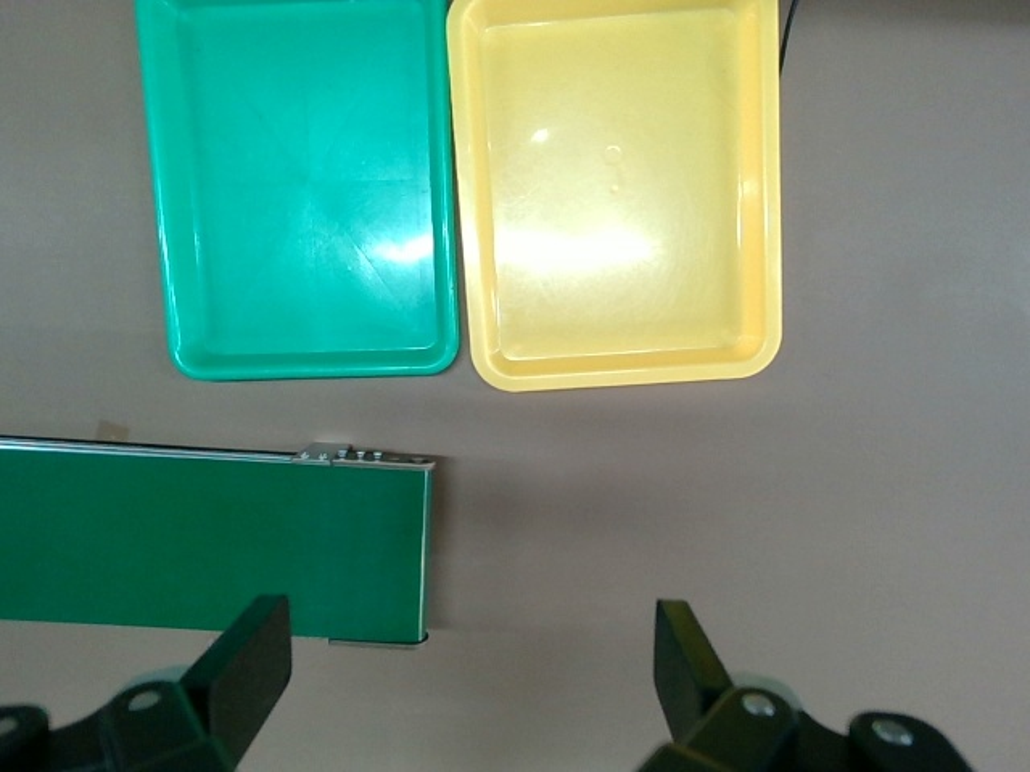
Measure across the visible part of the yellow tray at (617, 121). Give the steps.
Real size: about 26.4 cm
Opposite edges: (459, 195), (777, 193)
Size in pixels = sqrt((777 - 459)^2 + (195 - 193)^2) = 318 px
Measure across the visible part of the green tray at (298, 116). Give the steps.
Real size: about 25.1 cm
Opposite edges: (155, 192), (451, 180)
Size in pixels = sqrt((451 - 155)^2 + (192 - 180)^2) = 296 px
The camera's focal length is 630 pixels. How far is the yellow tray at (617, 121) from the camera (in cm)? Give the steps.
Depth = focal length * real size / size in pixels = 630 * 26.4 / 318 = 52.3 cm
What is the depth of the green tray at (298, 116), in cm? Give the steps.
Depth = focal length * real size / size in pixels = 630 * 25.1 / 296 = 53.4 cm
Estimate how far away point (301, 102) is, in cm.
53.3
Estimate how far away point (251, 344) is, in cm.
55.9
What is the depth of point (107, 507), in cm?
50.8
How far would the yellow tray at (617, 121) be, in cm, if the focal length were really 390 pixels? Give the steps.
Depth = focal length * real size / size in pixels = 390 * 26.4 / 318 = 32.4 cm
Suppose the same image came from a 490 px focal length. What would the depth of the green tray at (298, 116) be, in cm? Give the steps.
Depth = focal length * real size / size in pixels = 490 * 25.1 / 296 = 41.6 cm
